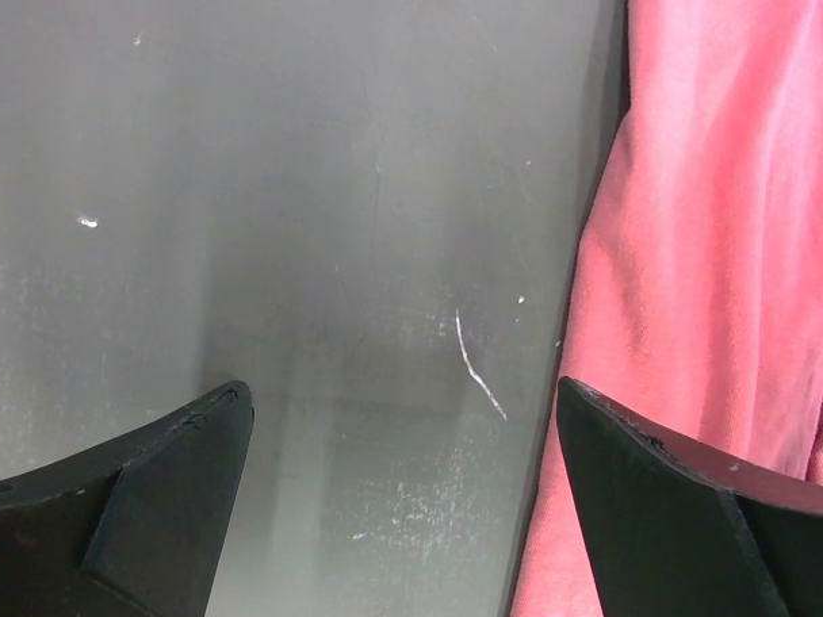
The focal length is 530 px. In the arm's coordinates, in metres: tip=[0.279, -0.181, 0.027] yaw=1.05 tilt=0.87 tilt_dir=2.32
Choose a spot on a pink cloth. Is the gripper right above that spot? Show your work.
Pink cloth: at (695, 328)
Going straight down, the gripper lands at: (383, 385)
Gap right in the picture ~ 0.112 m
Gap up in the picture ~ 0.016 m
Picture right, in the arm's axes = (cos(yaw), sin(yaw)) = (cos(1.05), sin(1.05)) = (0.498, 0.867)
Picture up, in the arm's axes = (-sin(yaw), cos(yaw)) = (-0.867, 0.498)
Move = gap right * picture right + gap up * picture up = 0.112 * (0.498, 0.867) + 0.016 * (-0.867, 0.498) = (0.042, 0.105) m
New position = tip + move = (0.279, -0.181) + (0.042, 0.105) = (0.321, -0.076) m
Distance to move = sqrt(0.042**2 + 0.105**2) = 0.113 m
Lined up (within 0.02 m)? 0.113 >= 0.02, so no
